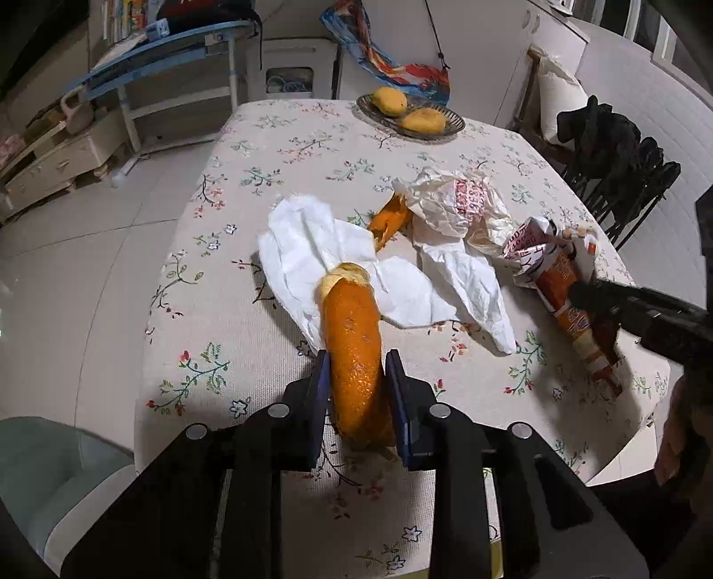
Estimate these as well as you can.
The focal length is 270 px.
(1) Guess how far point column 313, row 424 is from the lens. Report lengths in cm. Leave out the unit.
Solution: 7.6
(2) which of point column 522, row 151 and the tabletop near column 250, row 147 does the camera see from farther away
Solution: point column 522, row 151
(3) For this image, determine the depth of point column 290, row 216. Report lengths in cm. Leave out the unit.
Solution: 15.2
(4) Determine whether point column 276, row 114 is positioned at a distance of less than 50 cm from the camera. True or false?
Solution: True.
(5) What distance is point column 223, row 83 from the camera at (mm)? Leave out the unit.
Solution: 865
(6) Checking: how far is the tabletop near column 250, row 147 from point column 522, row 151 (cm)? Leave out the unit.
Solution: 40.3
